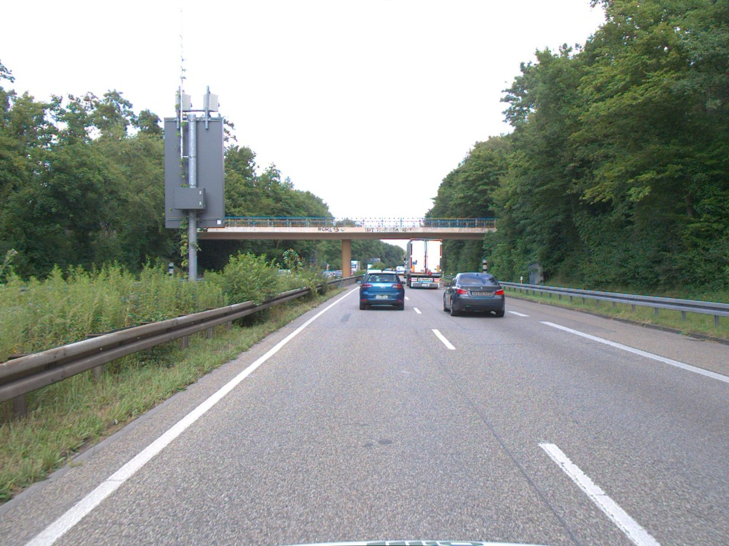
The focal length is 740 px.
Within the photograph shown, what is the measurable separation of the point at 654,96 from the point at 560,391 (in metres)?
18.2

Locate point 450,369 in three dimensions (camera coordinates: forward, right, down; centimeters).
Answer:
(1159, 135, 145)

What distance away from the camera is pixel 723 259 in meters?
25.2

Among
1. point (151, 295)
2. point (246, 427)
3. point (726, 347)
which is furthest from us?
point (726, 347)

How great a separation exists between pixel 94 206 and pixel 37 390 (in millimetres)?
41199

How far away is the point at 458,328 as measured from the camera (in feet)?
64.3

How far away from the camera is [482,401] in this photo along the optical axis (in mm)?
8695

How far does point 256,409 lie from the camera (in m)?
8.07

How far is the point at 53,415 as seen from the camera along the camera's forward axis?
7.06 m

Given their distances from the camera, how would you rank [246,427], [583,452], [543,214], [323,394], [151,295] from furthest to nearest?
1. [543,214]
2. [151,295]
3. [323,394]
4. [246,427]
5. [583,452]

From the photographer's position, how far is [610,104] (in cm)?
2575

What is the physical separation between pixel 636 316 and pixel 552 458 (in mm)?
18758

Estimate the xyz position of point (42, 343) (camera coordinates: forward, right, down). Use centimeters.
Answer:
(783, -337, 71)

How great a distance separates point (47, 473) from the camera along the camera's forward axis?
5.46 meters

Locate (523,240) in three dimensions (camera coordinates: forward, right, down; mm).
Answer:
(57101, 12438, -2428)

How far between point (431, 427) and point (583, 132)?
28.1 meters

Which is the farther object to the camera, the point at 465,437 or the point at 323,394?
the point at 323,394

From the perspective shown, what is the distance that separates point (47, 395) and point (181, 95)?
10006 millimetres

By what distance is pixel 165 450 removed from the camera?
6.24m

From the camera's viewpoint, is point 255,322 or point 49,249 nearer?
point 255,322

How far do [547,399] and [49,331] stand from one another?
569cm

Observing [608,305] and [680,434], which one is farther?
[608,305]

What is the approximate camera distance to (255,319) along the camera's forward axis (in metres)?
18.9
